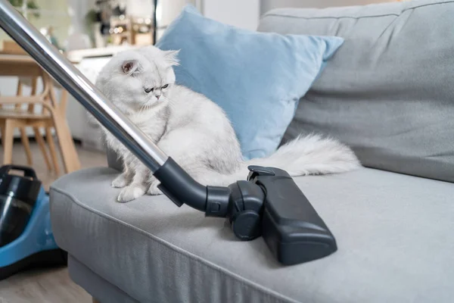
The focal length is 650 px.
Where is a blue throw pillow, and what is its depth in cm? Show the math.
Position in the image: (247, 73)
Edge pixels: (165, 34), (300, 98)
Apparent span = sqrt((300 - 165)**2 + (98 - 34)**2) = 149 px
Real span ~ 40.4 cm
Distance = focal length * real span / apparent span = 650 * 40.4 / 149 = 176.2 cm
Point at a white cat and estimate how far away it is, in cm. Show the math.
Position in the image: (194, 128)
Edge pixels: (96, 85), (352, 169)
Apparent span = sqrt((352 - 96)**2 + (169 - 85)**2) = 269 px
Real span ~ 66.2 cm
Distance = focal length * real span / apparent span = 650 * 66.2 / 269 = 160.0 cm
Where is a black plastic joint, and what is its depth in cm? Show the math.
Position in the image: (181, 185)
Edge pixels: (160, 167), (205, 207)
Apparent span = sqrt((205 - 160)**2 + (207 - 167)**2) = 60 px
Real span ~ 11.7 cm
Distance = focal length * real span / apparent span = 650 * 11.7 / 60 = 126.7 cm
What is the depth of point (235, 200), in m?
1.259
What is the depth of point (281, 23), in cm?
201.0
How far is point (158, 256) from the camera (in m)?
1.344
